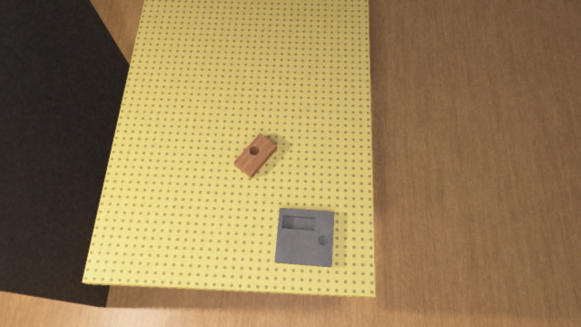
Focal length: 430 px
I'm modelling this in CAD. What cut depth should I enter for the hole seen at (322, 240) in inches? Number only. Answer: 0.2
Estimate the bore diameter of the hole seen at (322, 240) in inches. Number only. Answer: 0.7
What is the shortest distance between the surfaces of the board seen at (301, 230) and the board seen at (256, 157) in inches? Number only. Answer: 3.2
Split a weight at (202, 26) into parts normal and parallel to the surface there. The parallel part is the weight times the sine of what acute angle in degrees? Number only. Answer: 0
